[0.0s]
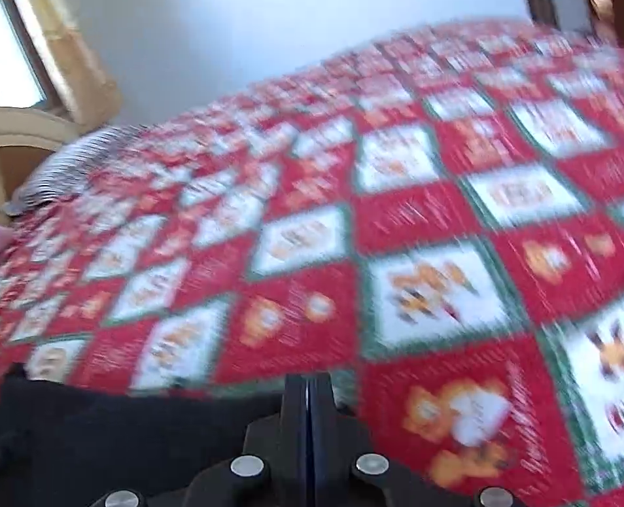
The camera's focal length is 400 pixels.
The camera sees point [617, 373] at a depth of 14 cm.
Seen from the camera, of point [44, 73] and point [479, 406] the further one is point [44, 73].
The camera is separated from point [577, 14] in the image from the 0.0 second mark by 291 cm.
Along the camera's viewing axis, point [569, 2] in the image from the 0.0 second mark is 284 cm out.
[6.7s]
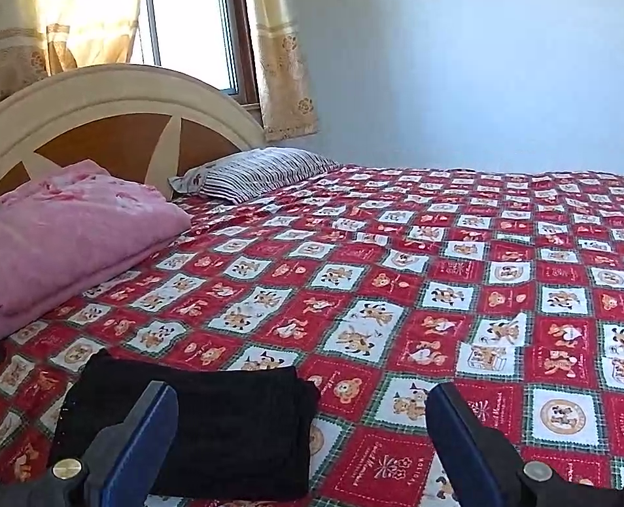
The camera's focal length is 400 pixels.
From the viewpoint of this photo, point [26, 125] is 92 cm away.
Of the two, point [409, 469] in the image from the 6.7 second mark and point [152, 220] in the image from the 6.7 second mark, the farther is point [152, 220] in the image from the 6.7 second mark.
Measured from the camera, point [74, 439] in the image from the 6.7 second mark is 36 cm away.
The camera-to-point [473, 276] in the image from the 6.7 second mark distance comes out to 66 cm.
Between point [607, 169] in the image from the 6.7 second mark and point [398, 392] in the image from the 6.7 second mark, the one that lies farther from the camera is point [607, 169] in the image from the 6.7 second mark.
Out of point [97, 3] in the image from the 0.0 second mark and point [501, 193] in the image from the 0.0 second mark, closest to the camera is point [501, 193] in the image from the 0.0 second mark.
